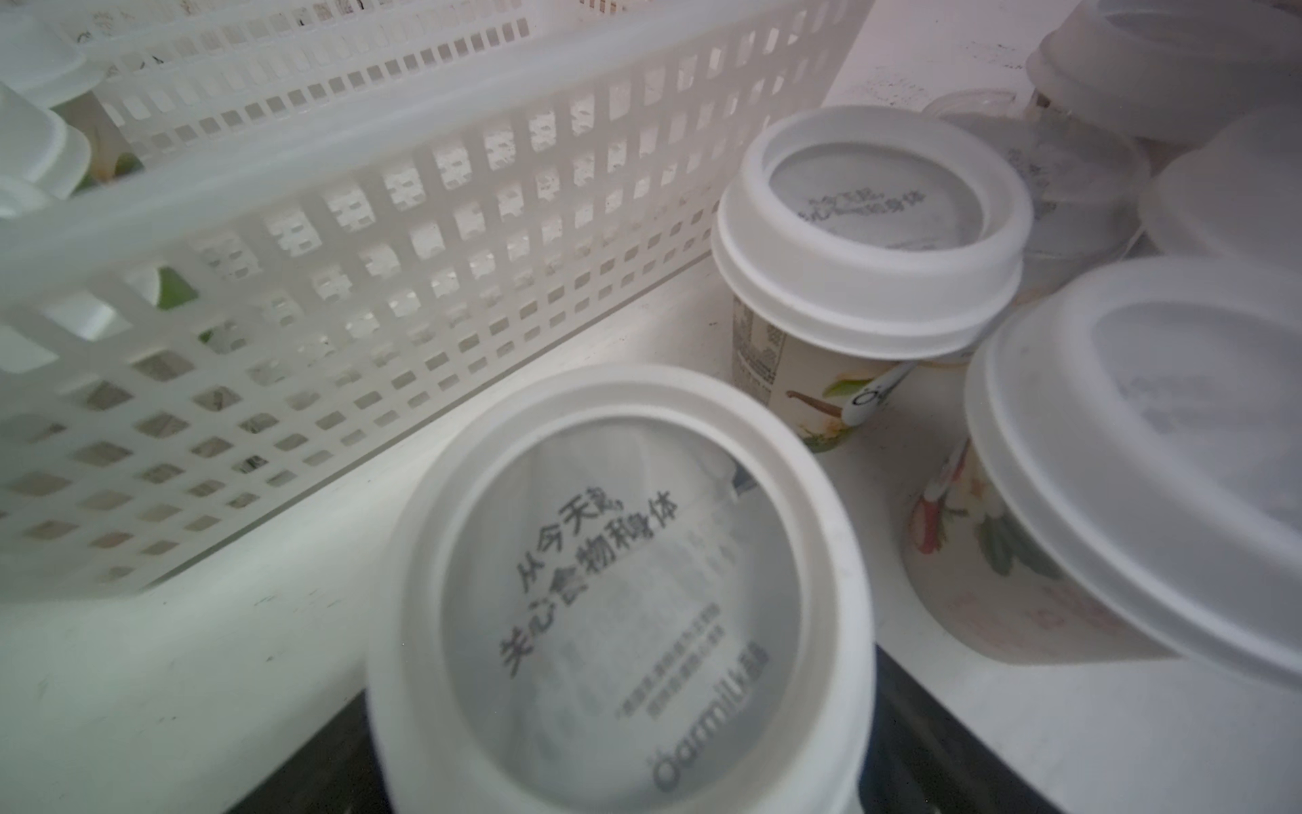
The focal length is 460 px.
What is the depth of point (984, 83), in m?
0.302
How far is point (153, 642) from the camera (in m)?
0.129
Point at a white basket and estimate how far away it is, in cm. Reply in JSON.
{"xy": [390, 244], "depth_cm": 10.0}
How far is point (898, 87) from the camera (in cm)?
30.1
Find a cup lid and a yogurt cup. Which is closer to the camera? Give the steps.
Cup lid: pixel (1109, 428), depth ≈ 6.8 cm
Yogurt cup: pixel (875, 222), depth ≈ 11.4 cm
Compare the depths: 6.8 < 11.4
Answer: cup lid
